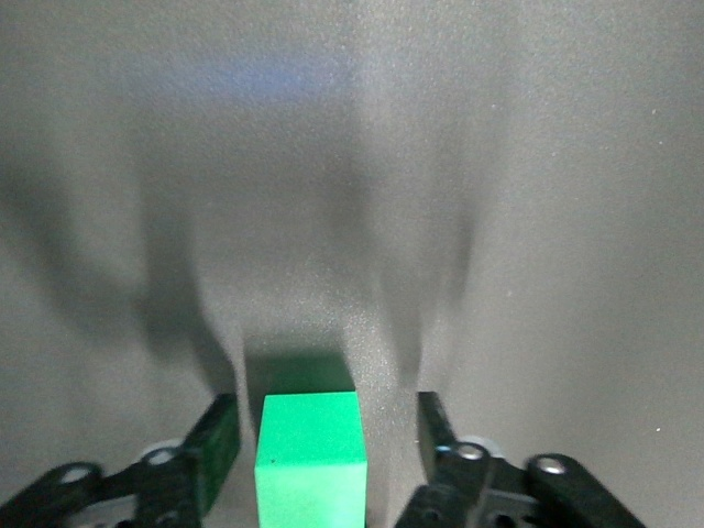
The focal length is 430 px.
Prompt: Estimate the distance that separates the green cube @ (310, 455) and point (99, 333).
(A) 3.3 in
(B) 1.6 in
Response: A

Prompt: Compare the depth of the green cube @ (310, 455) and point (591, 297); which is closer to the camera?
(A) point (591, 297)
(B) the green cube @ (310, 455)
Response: B

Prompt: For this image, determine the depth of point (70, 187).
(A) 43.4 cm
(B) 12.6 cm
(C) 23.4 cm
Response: B

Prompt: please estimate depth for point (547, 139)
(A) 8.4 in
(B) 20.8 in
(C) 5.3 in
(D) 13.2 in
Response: C

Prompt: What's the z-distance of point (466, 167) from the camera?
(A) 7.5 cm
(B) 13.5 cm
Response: B

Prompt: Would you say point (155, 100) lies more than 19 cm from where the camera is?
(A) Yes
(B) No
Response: B

